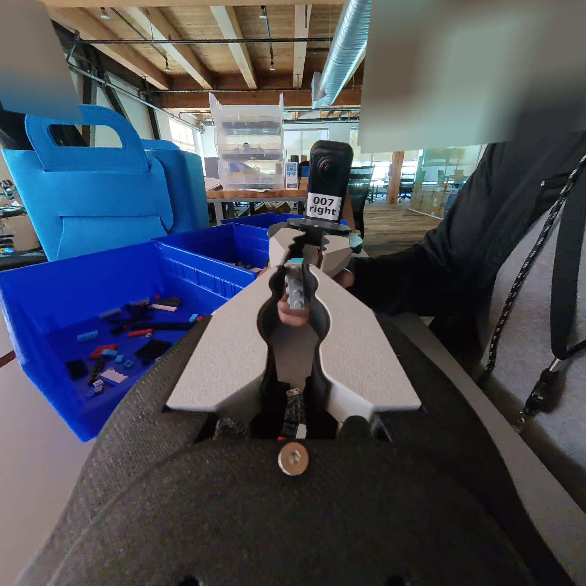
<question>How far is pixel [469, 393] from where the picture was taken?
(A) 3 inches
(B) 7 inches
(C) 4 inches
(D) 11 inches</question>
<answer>D</answer>
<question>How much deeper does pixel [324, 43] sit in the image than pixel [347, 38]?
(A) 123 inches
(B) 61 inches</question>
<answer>B</answer>
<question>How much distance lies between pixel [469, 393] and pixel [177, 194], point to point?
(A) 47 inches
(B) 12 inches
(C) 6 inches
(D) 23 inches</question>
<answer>D</answer>
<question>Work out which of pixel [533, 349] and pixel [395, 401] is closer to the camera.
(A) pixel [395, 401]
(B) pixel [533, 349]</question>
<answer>A</answer>
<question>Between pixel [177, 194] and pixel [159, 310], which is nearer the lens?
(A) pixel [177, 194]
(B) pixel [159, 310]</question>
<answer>B</answer>
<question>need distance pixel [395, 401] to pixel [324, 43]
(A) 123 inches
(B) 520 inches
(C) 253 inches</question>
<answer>C</answer>
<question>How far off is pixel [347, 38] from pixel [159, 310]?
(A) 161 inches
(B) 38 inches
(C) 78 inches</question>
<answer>A</answer>
